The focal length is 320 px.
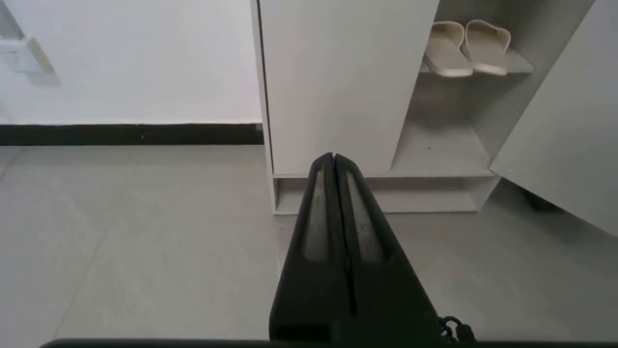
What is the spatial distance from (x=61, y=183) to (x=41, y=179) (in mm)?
61

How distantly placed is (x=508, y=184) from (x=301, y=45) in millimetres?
691

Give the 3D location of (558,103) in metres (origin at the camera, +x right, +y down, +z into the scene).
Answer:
(0.416, -0.119, 0.525)

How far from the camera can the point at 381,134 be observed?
577 mm

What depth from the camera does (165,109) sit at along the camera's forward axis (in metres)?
0.83

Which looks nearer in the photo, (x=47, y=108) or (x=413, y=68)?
(x=413, y=68)

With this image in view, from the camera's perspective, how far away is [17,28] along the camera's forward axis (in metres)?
0.68

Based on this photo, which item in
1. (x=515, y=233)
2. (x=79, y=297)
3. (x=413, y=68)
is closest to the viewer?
(x=413, y=68)

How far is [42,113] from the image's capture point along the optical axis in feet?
2.71

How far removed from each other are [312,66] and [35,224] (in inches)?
29.04

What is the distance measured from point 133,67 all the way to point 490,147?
2.730 feet

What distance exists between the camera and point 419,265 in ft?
2.21

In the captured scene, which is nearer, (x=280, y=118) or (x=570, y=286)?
(x=280, y=118)

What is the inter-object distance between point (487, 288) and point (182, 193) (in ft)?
2.35

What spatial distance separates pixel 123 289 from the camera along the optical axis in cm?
62.5

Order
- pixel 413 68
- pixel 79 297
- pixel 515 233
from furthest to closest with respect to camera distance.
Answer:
pixel 515 233 > pixel 79 297 > pixel 413 68

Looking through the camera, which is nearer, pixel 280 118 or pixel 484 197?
pixel 280 118

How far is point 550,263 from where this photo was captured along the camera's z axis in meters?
0.69

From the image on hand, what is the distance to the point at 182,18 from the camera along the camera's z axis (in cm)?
67.5

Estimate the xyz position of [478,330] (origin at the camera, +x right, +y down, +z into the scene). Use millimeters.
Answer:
(313, 283, 579)

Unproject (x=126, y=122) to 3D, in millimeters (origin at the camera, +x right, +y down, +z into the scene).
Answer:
(-486, -144, 851)

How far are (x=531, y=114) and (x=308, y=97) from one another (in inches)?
15.67

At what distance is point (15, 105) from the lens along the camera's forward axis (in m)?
0.81
